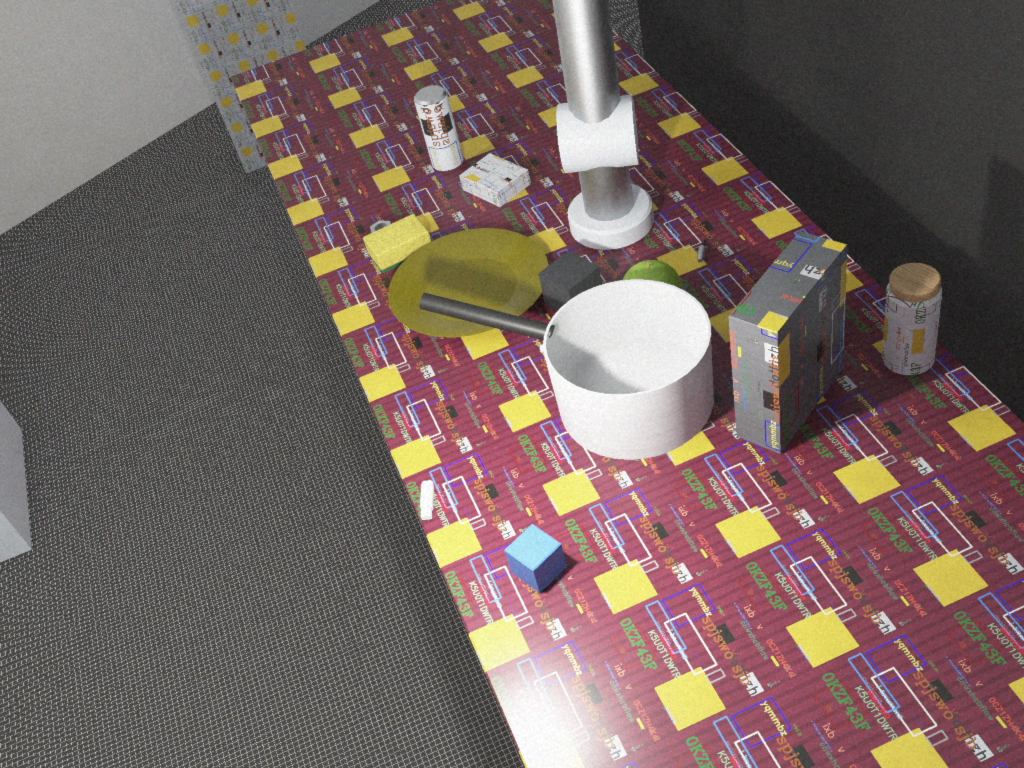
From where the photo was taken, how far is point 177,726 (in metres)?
2.077

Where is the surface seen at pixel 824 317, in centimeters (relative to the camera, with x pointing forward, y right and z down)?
(129.3, 35.5, -7.6)

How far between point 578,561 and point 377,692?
0.903 meters

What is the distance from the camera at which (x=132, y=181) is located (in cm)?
342.6

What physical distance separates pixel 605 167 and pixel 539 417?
0.379 m

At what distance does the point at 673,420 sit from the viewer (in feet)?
4.375

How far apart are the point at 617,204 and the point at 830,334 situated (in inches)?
16.49

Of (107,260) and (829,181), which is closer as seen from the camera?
(829,181)

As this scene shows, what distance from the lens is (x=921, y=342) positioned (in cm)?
133.6

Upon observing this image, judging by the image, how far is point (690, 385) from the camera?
1.313 metres

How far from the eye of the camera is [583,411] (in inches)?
52.63

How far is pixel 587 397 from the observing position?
4.298 ft

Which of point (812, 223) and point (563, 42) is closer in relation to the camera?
point (563, 42)

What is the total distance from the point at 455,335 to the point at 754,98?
895mm

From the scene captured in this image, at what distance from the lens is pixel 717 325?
1504 mm

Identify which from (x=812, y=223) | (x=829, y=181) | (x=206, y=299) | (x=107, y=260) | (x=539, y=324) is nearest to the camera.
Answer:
(x=539, y=324)

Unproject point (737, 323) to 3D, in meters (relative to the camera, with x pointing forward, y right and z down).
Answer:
(1.226, 0.243, -0.065)
